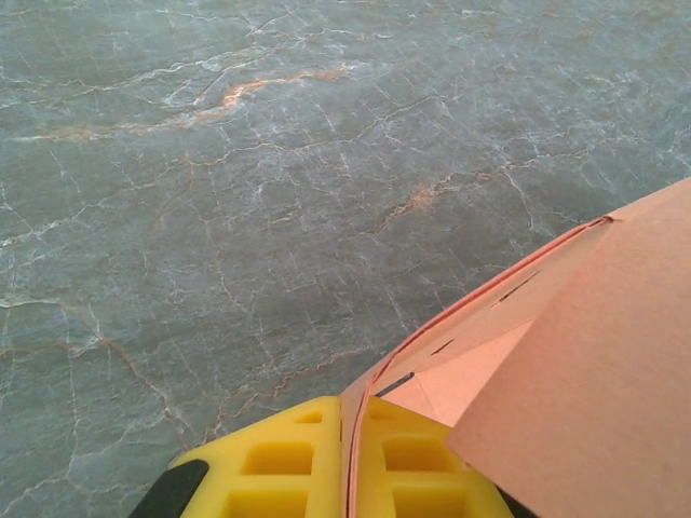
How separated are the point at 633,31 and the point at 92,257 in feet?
1.552

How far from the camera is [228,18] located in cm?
26.1

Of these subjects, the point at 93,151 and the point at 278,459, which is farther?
the point at 93,151

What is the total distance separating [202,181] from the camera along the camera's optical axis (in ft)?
0.630

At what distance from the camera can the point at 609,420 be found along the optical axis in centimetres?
4.9

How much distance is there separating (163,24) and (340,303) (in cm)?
19.8

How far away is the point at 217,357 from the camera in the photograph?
0.153m

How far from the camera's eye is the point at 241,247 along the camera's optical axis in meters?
0.179

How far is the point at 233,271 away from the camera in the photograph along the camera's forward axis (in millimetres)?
173

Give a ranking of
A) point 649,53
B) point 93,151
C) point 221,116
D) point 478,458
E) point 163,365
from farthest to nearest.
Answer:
point 649,53 > point 221,116 > point 93,151 > point 163,365 > point 478,458

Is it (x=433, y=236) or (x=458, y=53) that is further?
(x=458, y=53)

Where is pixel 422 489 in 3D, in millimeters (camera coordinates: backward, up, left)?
(-58, -31, -11)

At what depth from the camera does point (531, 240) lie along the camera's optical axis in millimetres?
219

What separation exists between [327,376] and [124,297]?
0.266 ft

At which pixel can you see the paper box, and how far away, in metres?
(563, 367), 0.055 metres

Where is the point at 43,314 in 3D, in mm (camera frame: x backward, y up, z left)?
(-148, -19, 104)

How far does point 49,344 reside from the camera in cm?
14.3

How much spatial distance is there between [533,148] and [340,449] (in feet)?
0.805
